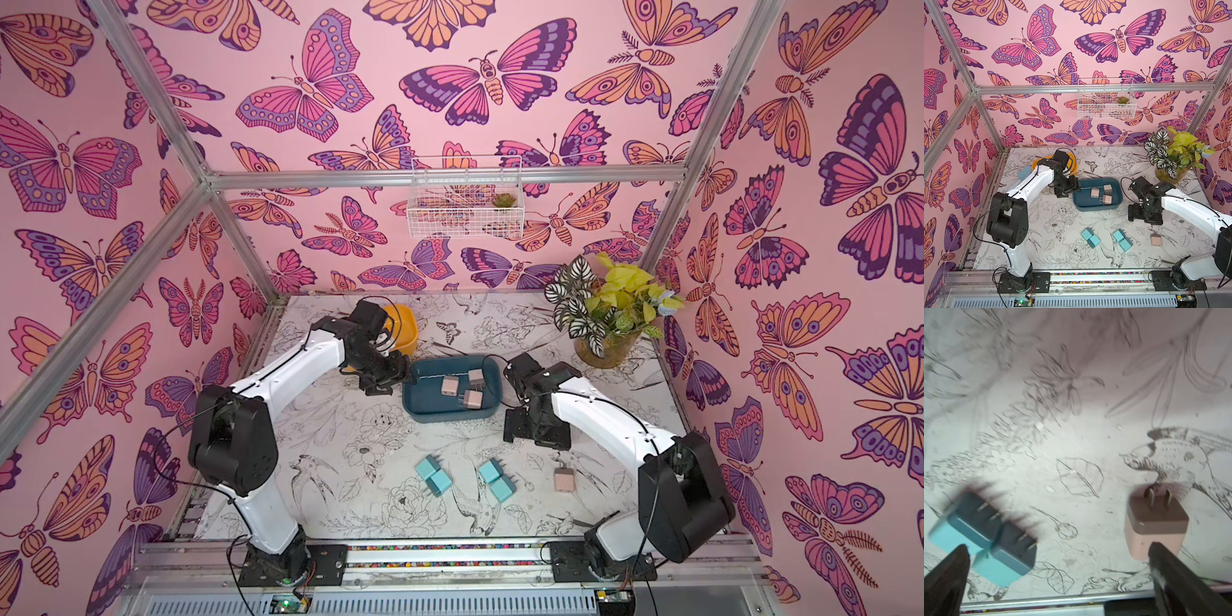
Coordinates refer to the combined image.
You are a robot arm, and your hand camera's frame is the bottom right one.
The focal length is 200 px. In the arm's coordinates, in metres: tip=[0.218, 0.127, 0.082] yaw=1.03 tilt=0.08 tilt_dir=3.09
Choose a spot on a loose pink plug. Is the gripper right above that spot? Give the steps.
Loose pink plug: at (1155, 530)
Spot straight below the gripper: (1064, 471)
Gap right in the image ≈ 0.073 m
Gap up in the image ≈ -0.033 m
Image right, in the arm's axes = (cos(yaw), sin(yaw)) = (cos(1.03), sin(1.03)) = (0.515, 0.857)
Image up, in the arm's axes = (-sin(yaw), cos(yaw)) = (-0.857, 0.515)
Move = gap right × image right + gap up × image up = 0.073 × (0.515, 0.857) + (-0.033) × (-0.857, 0.515) = (0.066, 0.046) m
New position = tip + move = (0.218, 0.127) + (0.066, 0.046) = (0.284, 0.173) m
Length of the move = √(0.066² + 0.046²) = 0.080 m
Lined up (within 0.02 m)? 0.080 ≥ 0.02, so no
